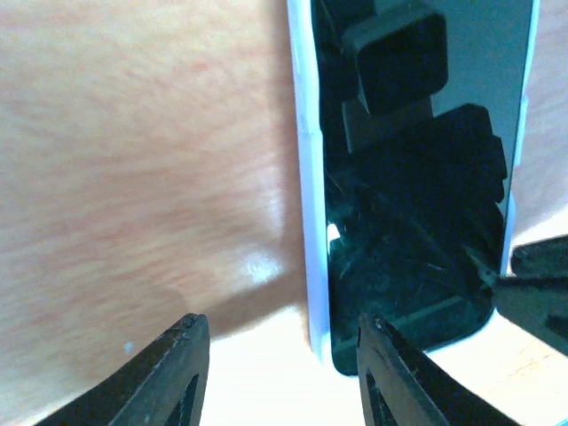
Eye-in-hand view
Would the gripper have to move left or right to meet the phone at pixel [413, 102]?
Right.
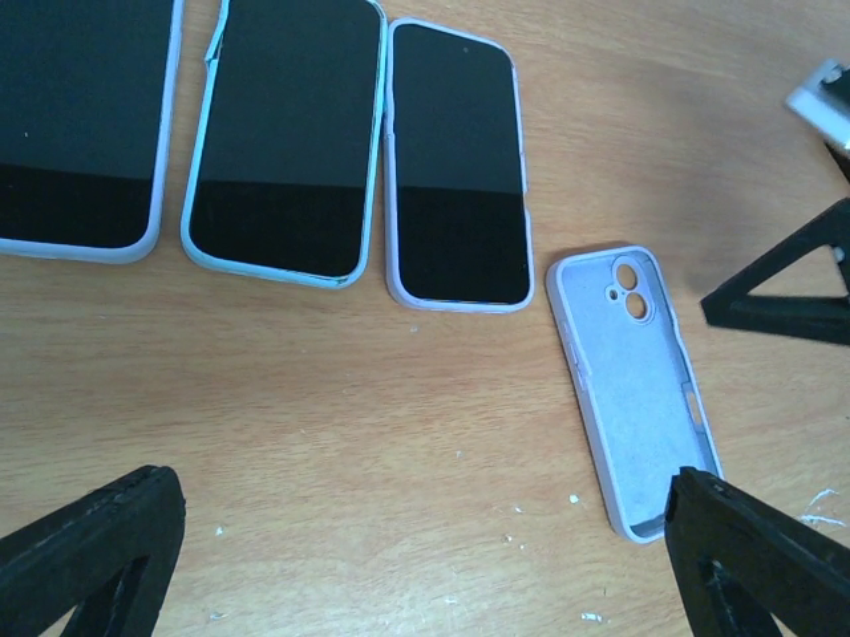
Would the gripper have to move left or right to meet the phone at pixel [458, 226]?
Right.
